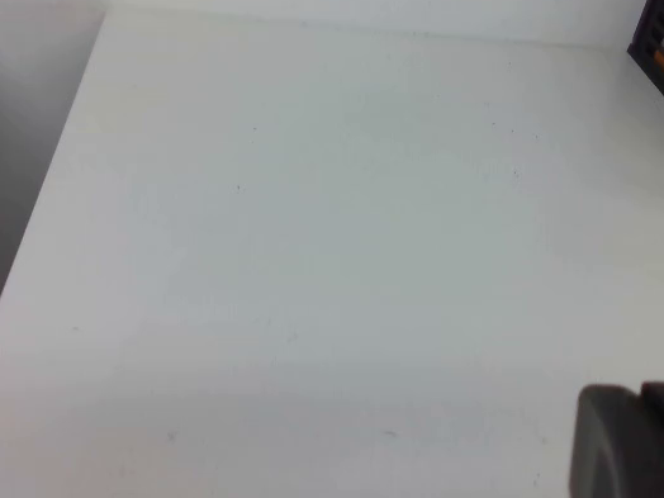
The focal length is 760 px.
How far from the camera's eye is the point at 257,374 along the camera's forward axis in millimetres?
301

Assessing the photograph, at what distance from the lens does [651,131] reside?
0.49 m

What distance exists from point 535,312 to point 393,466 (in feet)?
0.36

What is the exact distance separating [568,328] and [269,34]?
305 millimetres

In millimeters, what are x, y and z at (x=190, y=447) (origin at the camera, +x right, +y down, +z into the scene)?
(-50, 70, 272)

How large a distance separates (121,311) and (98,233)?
2.04 inches

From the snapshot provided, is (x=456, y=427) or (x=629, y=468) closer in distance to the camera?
(x=629, y=468)

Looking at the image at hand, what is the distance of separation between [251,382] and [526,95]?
306 mm

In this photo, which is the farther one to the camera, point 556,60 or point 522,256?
point 556,60

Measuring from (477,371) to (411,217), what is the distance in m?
0.10

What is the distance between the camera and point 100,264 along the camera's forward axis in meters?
0.34

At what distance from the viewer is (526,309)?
0.35 meters

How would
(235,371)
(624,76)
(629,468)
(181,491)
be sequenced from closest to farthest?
(629,468) < (181,491) < (235,371) < (624,76)

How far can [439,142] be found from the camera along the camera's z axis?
1.479ft

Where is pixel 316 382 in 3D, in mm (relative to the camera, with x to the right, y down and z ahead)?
(-6, 53, 302)

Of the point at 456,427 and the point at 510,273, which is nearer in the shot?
the point at 456,427

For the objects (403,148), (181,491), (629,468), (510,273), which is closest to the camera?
(629,468)

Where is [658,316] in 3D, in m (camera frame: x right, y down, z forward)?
(0.150, 0.031, 0.354)

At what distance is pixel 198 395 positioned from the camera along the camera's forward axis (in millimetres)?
289

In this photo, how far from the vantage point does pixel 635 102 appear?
52.1 centimetres

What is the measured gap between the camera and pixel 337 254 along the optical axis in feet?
1.19

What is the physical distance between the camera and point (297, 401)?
29.3cm

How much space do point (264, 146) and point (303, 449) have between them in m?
0.20
